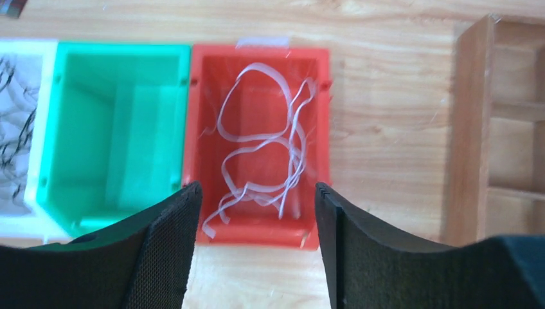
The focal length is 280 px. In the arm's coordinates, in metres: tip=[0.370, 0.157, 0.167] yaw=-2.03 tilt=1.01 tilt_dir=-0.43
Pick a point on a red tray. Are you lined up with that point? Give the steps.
Red tray: at (254, 114)
Going straight down, the gripper lands at: (270, 191)
Error right in the image ~ -0.018 m
Error up in the image ~ 0.086 m
Image right, in the arm's axes = (cos(yaw), sin(yaw)) = (cos(-2.03), sin(-2.03)) = (-0.443, -0.896)
Image up, in the arm's axes = (-sin(yaw), cos(yaw)) = (0.896, -0.443)
Move = error right * image right + error up * image up = -0.018 * (-0.443, -0.896) + 0.086 * (0.896, -0.443) = (0.085, -0.022) m
Target = tip + move = (0.370, 0.157) + (0.085, -0.022) = (0.455, 0.135) m
Distance to move = sqrt(0.085**2 + (-0.022)**2) = 0.088 m
Lined up (within 0.02 m)? 0.088 >= 0.02, so no
